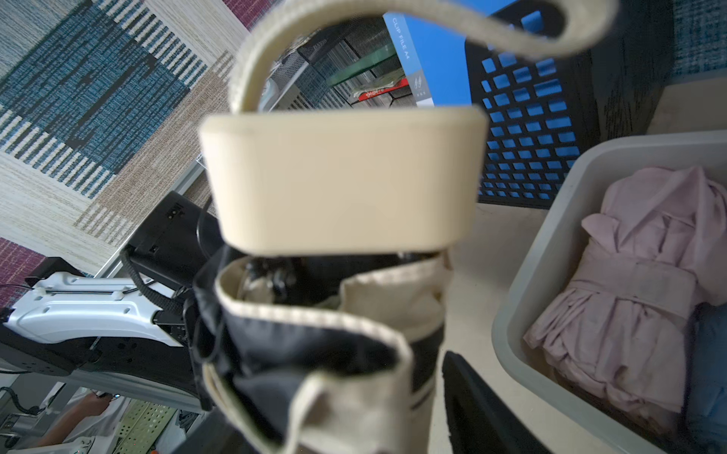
- Say whether the storage box at <612, 161> is less than 50 cm from the pincer tips.
- yes
